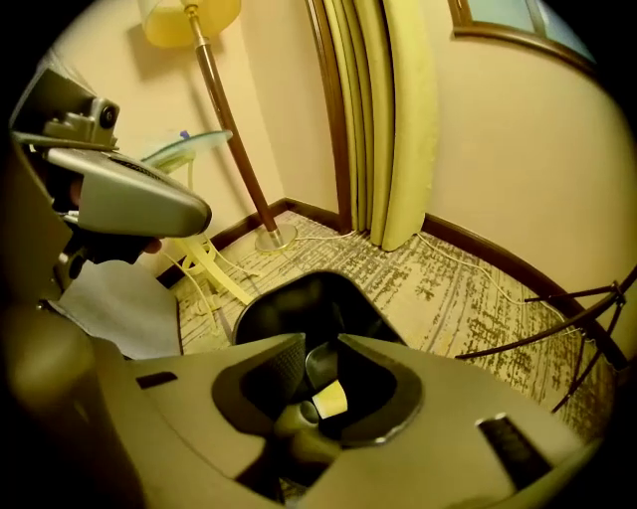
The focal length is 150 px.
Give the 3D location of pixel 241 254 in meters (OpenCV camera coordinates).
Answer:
(-0.483, -0.022, 0.859)

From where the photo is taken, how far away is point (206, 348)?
46.6cm

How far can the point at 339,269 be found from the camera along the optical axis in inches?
25.60

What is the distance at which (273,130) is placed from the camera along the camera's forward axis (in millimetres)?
724

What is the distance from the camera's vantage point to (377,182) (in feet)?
1.67

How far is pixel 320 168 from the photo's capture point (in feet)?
2.22

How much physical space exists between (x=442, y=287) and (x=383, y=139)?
58.1 cm

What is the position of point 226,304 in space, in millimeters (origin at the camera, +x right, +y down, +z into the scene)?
(-423, 213, 599)

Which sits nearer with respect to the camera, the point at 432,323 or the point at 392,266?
the point at 432,323

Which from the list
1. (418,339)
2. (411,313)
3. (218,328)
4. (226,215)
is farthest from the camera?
(226,215)

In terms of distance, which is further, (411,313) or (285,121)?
(285,121)

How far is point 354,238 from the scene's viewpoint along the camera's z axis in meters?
0.78

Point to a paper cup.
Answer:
[327, 402]

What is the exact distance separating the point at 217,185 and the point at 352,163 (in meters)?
0.78

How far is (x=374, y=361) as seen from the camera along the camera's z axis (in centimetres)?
6.2

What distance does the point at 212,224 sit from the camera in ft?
2.75

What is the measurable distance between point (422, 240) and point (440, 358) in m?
0.80

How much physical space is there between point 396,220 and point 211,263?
68.0 cm
